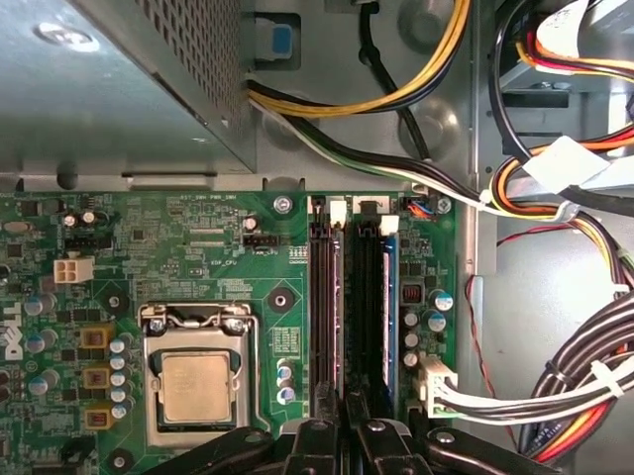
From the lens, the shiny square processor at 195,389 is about 6.9 in away.
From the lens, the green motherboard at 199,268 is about 7.0 in away.
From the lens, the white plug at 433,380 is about 6.3 in away.
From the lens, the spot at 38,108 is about 3.1 in away.
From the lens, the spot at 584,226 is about 6.0 in away.
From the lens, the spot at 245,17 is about 6.2 in away.
